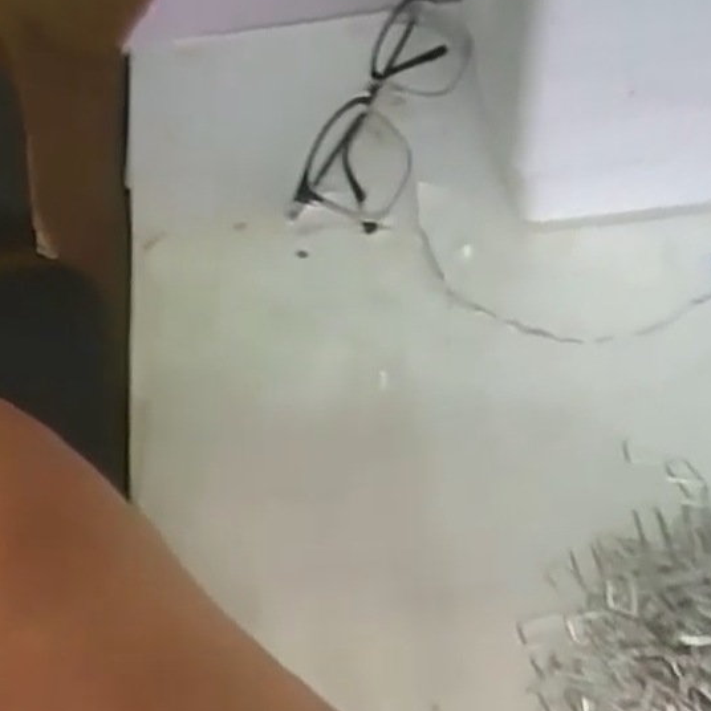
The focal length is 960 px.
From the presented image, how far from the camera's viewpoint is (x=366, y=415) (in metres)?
0.36

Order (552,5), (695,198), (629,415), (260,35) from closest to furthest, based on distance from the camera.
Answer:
(552,5) → (629,415) → (695,198) → (260,35)

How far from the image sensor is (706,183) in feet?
1.30

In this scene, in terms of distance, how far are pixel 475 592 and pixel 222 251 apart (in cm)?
18.3

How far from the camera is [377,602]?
321 millimetres

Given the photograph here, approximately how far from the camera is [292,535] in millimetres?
335

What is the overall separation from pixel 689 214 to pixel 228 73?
25.2cm

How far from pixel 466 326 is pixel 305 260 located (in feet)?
0.25

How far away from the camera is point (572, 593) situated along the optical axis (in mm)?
315

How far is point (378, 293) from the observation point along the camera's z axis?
1.300 feet

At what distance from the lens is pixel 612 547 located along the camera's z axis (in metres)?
0.32

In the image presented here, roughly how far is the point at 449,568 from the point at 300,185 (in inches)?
6.93

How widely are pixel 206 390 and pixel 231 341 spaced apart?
0.02 metres

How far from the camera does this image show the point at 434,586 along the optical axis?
0.32m

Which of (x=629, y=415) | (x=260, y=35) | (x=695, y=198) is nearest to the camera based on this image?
(x=629, y=415)

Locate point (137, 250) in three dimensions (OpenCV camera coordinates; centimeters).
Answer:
(-9.4, -4.5, 41.5)

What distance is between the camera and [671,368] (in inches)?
14.42

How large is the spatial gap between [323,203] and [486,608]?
0.18 m

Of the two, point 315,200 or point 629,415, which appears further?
point 315,200

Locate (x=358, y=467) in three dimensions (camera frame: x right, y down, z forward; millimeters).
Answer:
(1, 41, 352)

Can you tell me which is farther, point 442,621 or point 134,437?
point 134,437

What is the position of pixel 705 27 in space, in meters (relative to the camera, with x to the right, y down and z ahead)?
(0.118, -0.111, 0.330)

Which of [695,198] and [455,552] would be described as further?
[695,198]
